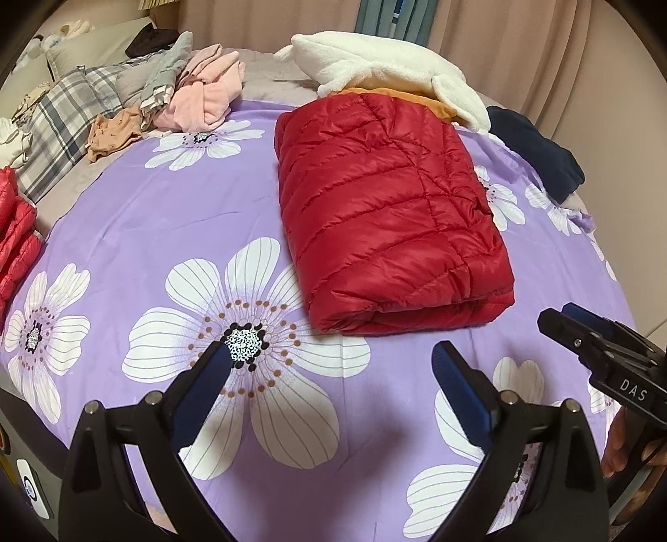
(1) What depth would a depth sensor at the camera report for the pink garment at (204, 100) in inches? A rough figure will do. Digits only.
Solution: 18
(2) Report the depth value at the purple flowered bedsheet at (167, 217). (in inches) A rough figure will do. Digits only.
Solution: 12
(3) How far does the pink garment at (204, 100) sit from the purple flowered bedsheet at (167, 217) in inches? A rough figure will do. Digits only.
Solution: 15
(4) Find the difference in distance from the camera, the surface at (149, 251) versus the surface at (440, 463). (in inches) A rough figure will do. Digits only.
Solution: 4
